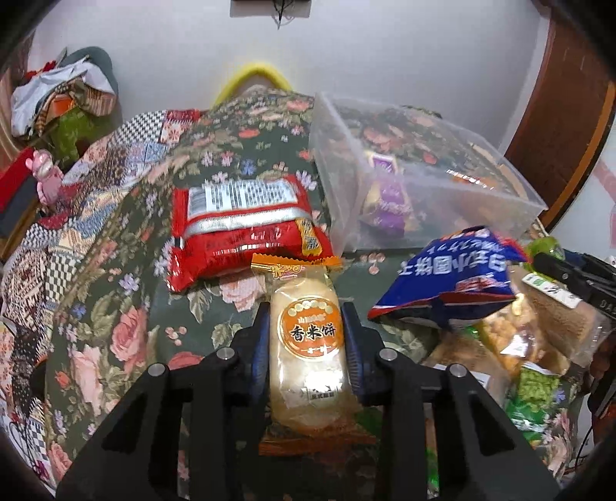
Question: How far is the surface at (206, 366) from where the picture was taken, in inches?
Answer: 2.8

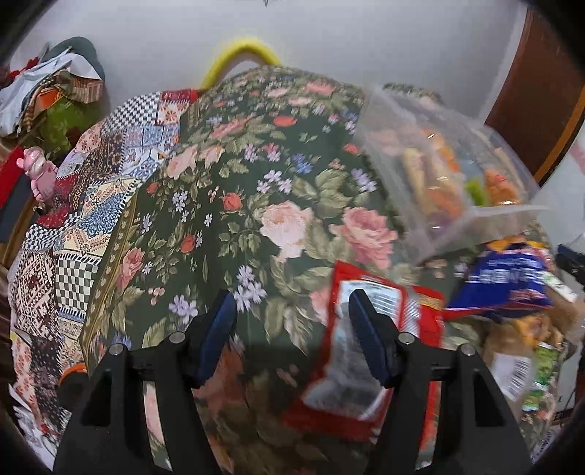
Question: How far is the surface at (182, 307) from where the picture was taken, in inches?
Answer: 6.4

